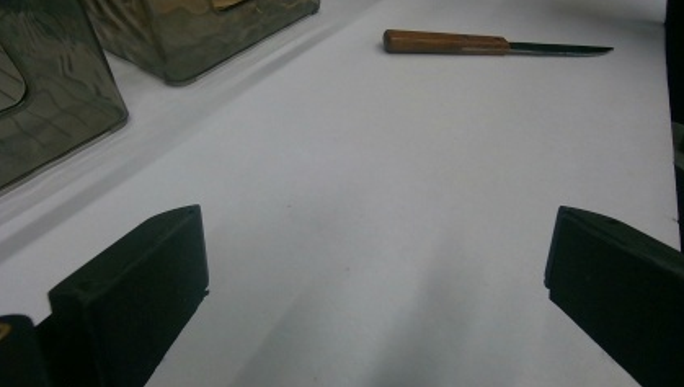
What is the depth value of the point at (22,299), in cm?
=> 12.2 cm.
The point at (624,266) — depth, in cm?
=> 6.7 cm.
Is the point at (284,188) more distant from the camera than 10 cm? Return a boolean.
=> True
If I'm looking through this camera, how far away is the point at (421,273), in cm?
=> 14.6 cm.
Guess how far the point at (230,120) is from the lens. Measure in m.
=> 0.193 m.
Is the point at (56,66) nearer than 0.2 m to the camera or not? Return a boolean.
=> True
